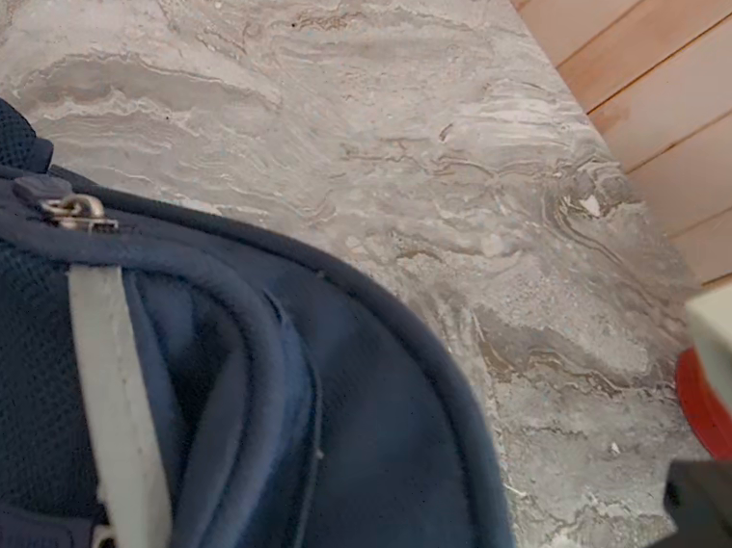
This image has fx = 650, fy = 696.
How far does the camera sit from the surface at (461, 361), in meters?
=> Roughly 0.476 m.
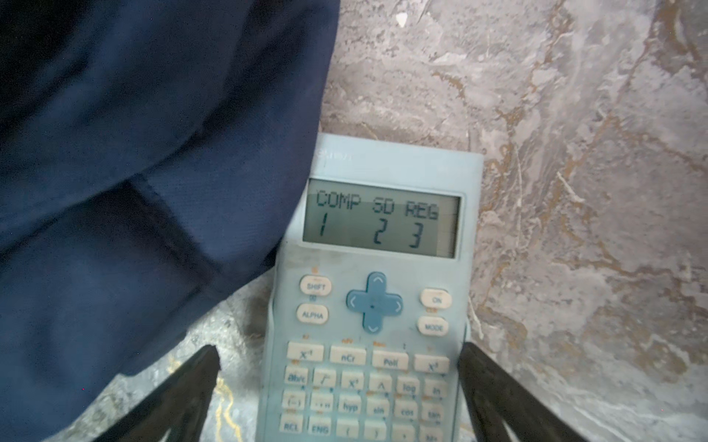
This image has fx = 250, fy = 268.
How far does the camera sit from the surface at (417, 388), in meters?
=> Roughly 0.094 m.
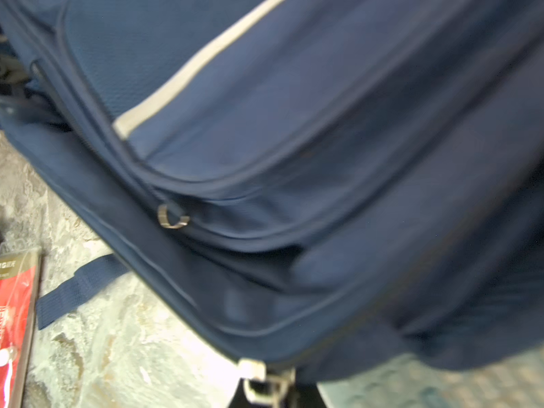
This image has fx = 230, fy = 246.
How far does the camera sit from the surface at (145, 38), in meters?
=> Roughly 0.099 m.
